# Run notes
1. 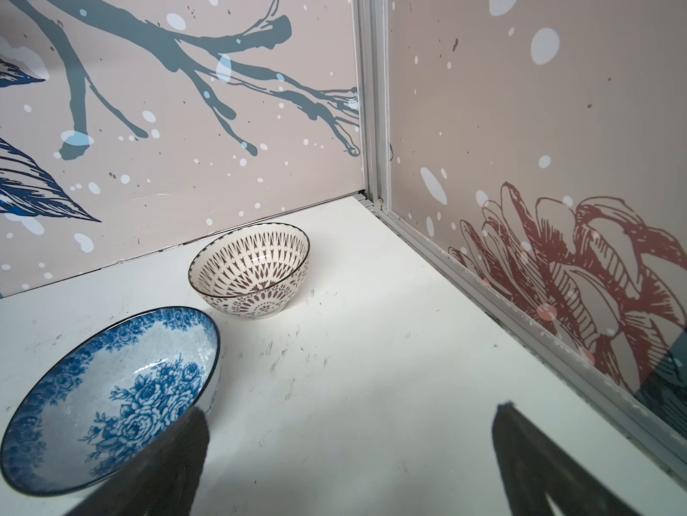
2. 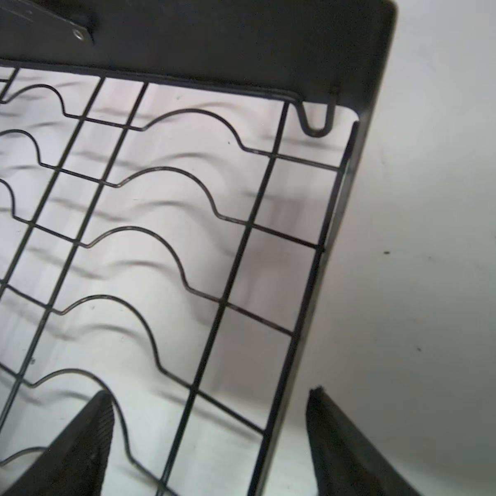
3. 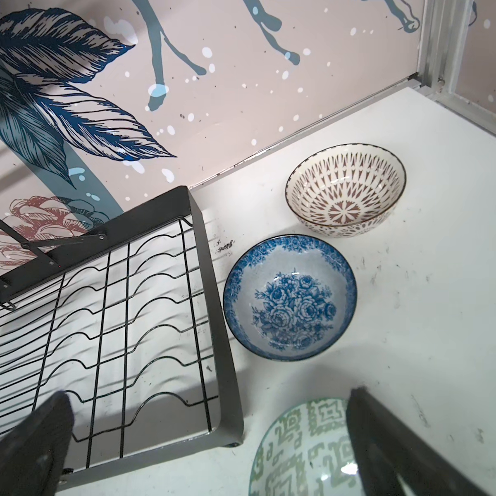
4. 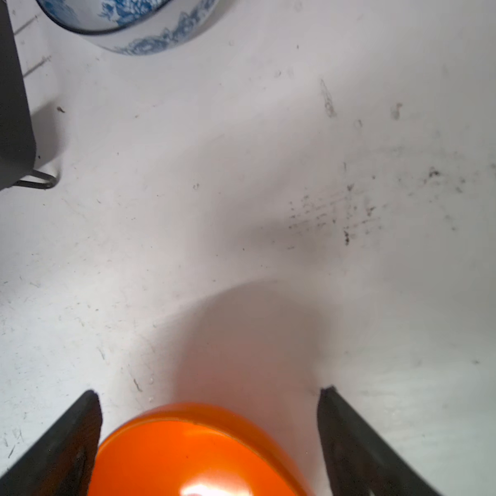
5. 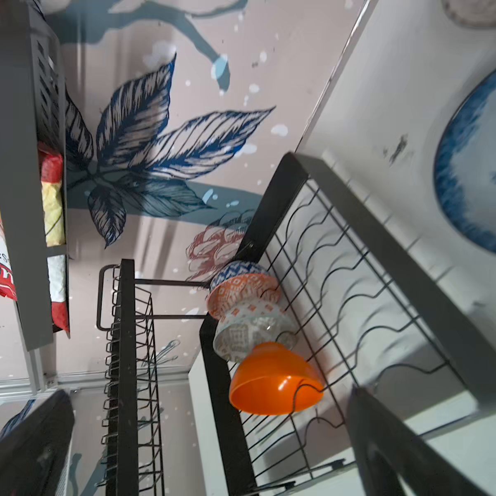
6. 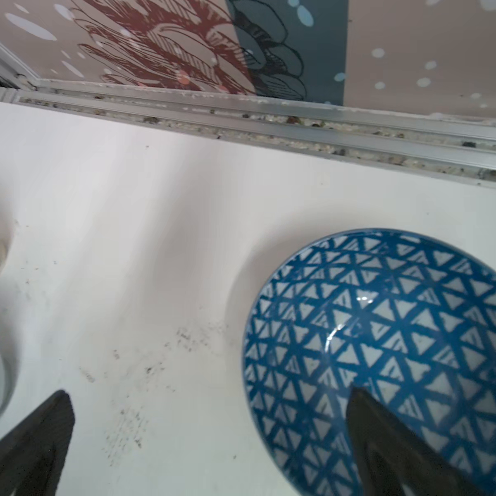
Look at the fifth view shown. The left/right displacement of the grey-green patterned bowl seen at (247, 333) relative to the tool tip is 5.9 centimeters to the right.
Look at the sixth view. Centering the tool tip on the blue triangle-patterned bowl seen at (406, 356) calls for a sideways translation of 11.0 centimeters to the right.
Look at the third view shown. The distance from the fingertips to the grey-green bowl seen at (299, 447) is 16.5 centimeters.
